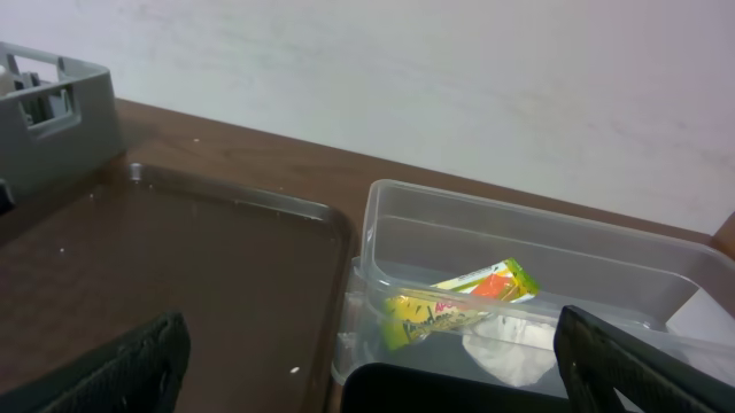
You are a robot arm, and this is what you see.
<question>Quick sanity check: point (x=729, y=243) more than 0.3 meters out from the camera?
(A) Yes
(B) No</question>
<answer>A</answer>
